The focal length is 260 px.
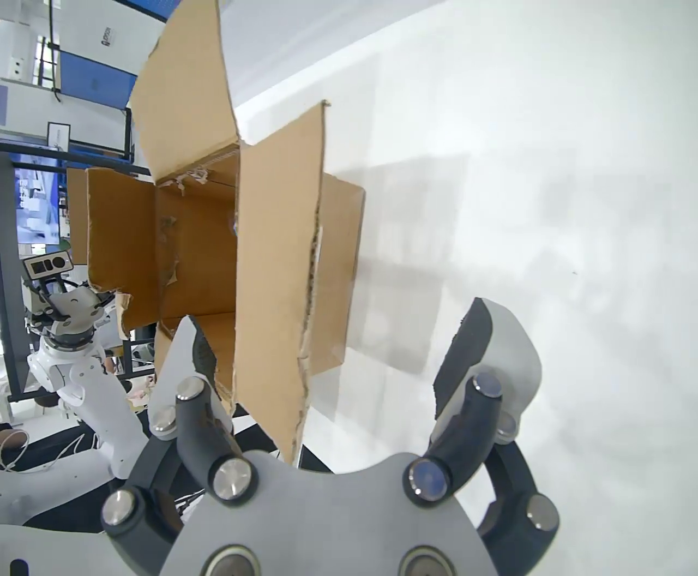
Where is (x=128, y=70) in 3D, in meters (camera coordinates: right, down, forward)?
(-2.409, -2.490, 2.716)

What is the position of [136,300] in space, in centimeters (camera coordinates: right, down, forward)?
(-32.5, 1.7, 41.0)

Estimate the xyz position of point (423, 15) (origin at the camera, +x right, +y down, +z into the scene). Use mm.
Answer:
(86, -289, 253)

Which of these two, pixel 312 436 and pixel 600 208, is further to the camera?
pixel 312 436

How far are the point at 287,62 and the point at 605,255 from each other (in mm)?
1808

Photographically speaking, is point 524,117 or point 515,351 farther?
point 524,117

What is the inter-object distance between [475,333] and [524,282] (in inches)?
6.82

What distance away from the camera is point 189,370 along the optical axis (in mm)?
86

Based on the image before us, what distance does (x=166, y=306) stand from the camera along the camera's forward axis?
44.3 cm

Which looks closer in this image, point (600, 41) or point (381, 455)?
point (600, 41)

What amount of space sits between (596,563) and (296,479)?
314 mm

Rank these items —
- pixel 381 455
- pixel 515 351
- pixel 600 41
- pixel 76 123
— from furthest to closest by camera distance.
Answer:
pixel 76 123 → pixel 381 455 → pixel 600 41 → pixel 515 351

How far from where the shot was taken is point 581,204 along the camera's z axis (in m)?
0.186

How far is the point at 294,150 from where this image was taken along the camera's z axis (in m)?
0.142

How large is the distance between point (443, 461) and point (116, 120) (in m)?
5.064

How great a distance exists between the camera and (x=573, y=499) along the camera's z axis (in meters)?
0.201

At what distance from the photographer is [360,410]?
0.366 metres

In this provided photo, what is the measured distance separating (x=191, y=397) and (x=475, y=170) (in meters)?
0.269

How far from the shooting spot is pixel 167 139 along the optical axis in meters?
0.301

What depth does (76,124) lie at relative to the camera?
3040 mm

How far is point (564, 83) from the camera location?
0.183 m

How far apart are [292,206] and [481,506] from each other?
330 mm

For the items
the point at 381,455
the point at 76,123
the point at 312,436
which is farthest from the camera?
the point at 76,123
